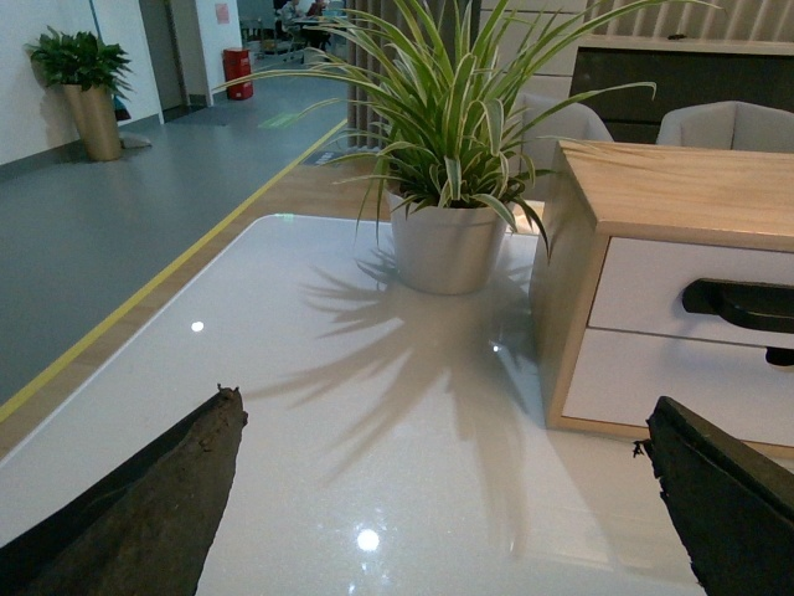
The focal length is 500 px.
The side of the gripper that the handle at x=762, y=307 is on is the right.
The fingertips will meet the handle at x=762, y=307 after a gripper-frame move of 9.8 inches right, 4.1 inches down and 8.6 inches forward.
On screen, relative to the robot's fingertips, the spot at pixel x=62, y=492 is lower.
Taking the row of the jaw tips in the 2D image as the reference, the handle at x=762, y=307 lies above it.
